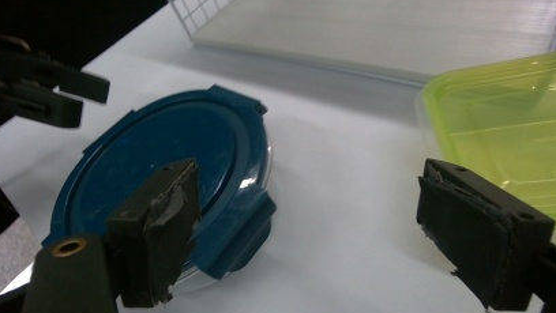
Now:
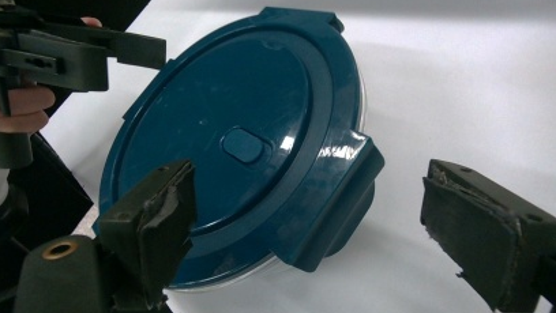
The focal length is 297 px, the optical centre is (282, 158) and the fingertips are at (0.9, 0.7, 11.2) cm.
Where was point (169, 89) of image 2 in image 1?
[128, 134]
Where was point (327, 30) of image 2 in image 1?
[253, 112]
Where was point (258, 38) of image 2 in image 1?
[202, 107]
